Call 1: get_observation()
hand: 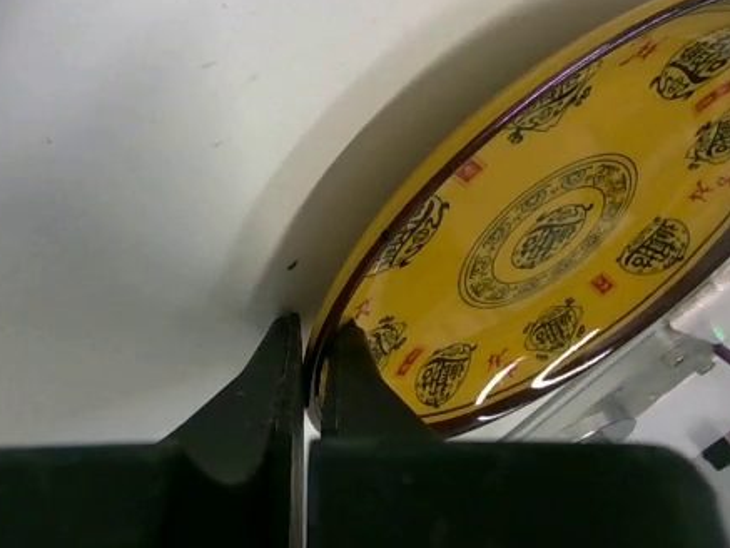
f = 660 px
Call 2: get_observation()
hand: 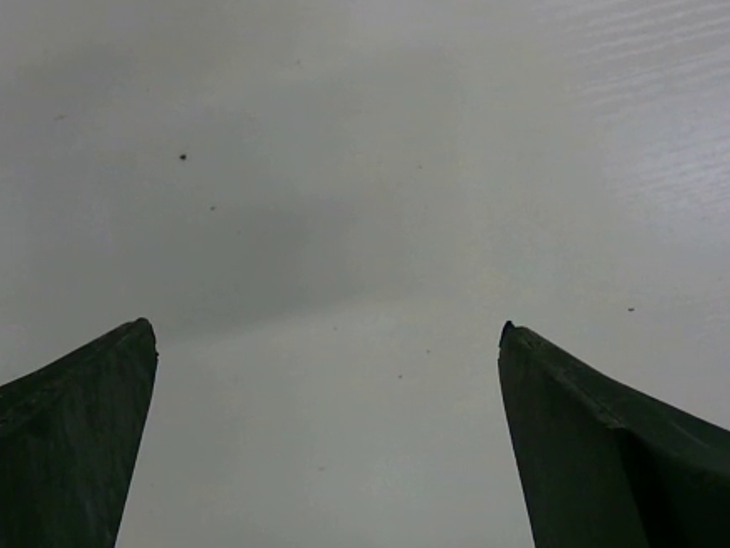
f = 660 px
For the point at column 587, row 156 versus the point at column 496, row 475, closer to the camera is the point at column 587, row 156.
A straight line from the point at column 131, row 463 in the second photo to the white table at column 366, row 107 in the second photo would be 15.7 cm long.
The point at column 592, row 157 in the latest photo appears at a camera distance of 24.6 cm.
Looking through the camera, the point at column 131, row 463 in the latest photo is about 13.4 cm away.
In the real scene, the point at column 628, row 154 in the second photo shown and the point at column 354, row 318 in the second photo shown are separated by 13.0 cm, point to point.
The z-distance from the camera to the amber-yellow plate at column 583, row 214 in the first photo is 16.0 cm.
